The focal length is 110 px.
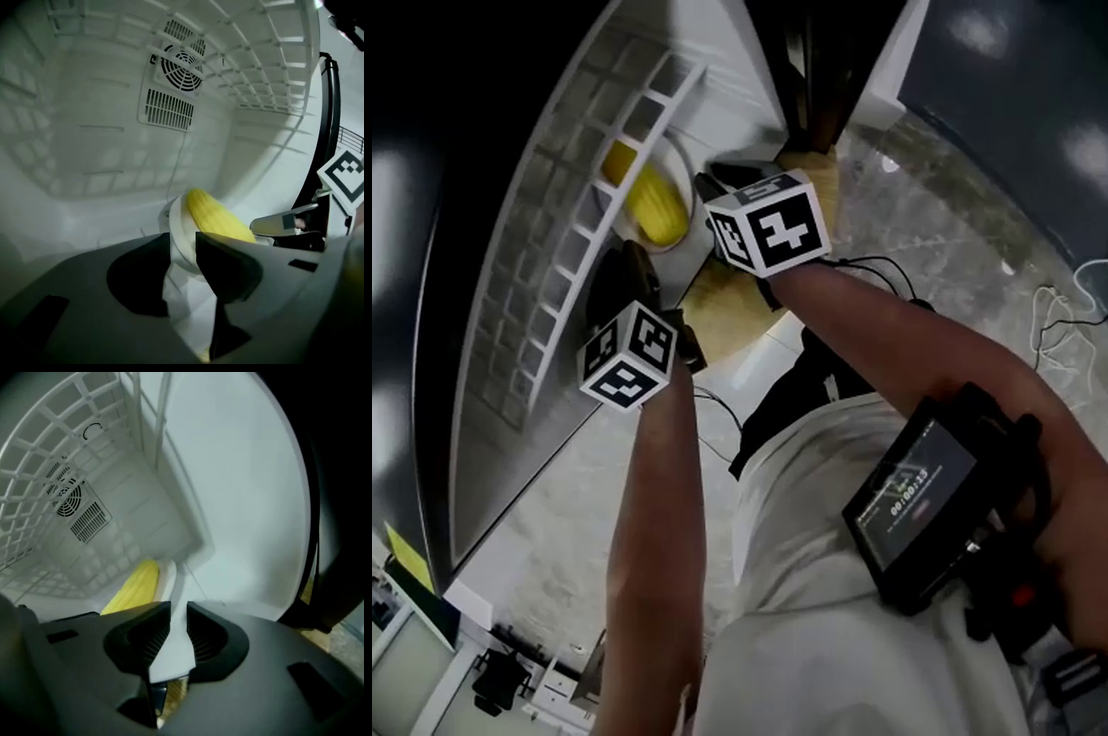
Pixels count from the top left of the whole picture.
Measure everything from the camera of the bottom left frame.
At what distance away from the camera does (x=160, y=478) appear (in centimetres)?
16.7

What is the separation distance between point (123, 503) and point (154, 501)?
61 millimetres

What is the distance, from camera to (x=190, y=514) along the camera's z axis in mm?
164

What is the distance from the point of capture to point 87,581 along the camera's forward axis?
0.216 metres

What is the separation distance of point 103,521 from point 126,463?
0.123 metres

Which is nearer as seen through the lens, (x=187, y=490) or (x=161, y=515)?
(x=187, y=490)

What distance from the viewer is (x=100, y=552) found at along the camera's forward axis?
202 millimetres

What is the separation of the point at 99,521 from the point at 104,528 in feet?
0.062

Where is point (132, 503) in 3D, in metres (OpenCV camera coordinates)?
(-0.095, -0.098, 0.183)

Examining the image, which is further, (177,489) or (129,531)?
(129,531)

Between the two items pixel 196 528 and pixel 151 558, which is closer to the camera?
pixel 196 528

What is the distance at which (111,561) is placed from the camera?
0.704 ft

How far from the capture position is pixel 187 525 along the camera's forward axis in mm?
214

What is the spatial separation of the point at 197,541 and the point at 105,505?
197 mm

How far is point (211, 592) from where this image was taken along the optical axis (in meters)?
0.120

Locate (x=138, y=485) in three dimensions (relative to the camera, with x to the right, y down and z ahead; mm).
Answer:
(-82, -129, 172)

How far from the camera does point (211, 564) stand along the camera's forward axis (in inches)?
6.04
